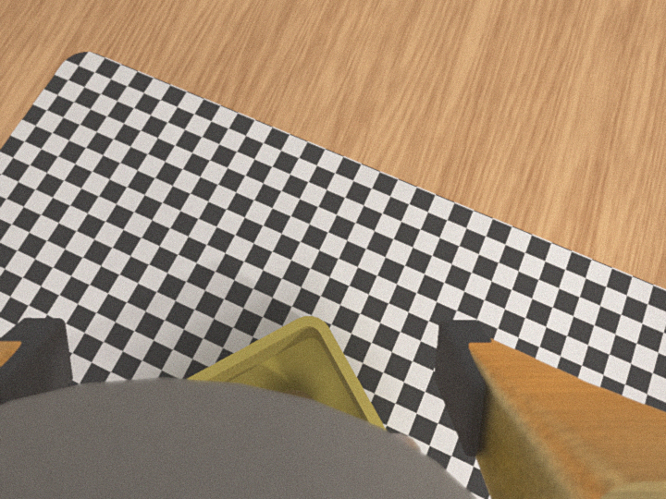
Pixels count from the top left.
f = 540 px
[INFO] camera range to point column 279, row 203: 26.8 centimeters
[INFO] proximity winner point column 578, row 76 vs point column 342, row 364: Point column 342, row 364
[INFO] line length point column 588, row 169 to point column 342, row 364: 16.7 centimeters
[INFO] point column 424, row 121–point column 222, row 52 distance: 11.6 centimeters
